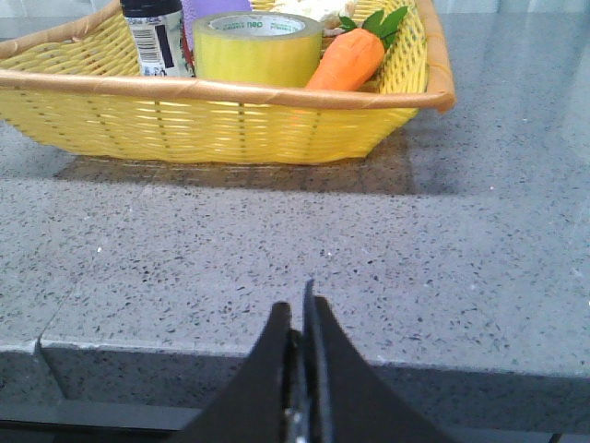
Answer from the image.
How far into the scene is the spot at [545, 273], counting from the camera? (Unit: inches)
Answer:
8.2
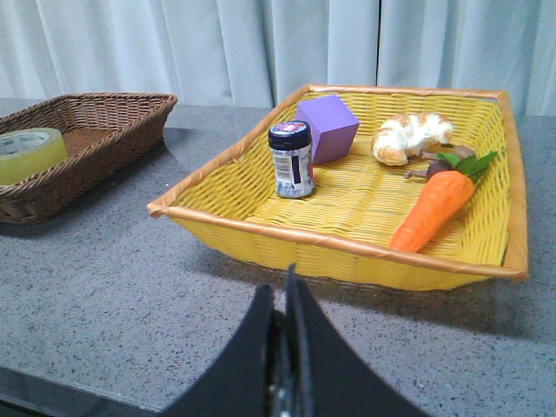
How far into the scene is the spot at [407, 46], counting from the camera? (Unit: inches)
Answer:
28.2
